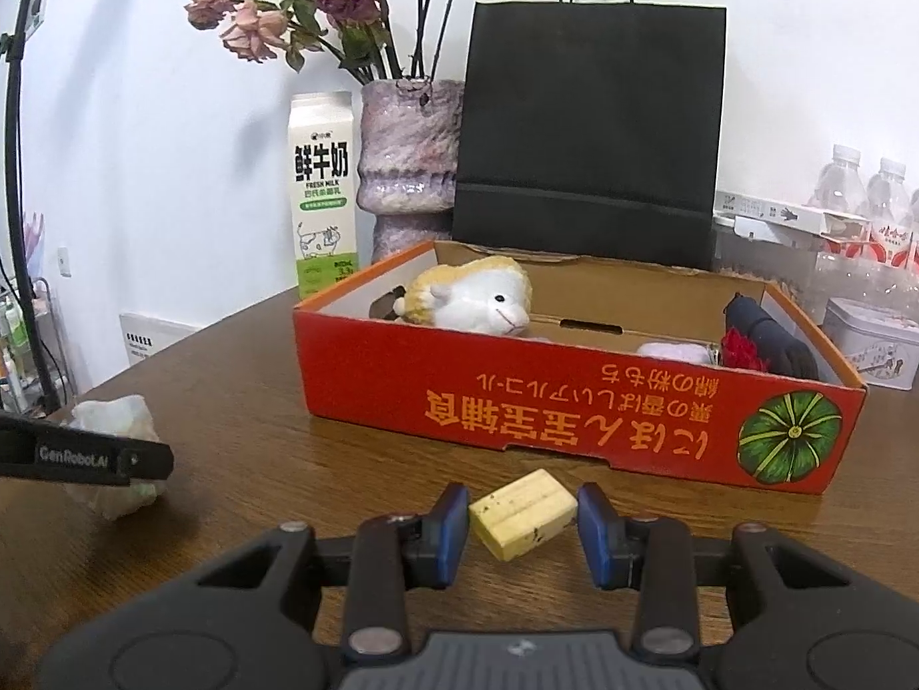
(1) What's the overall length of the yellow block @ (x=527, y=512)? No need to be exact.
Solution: 31 millimeters
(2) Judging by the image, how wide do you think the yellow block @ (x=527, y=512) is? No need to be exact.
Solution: 21 millimeters
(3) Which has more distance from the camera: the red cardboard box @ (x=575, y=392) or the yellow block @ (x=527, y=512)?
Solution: the red cardboard box
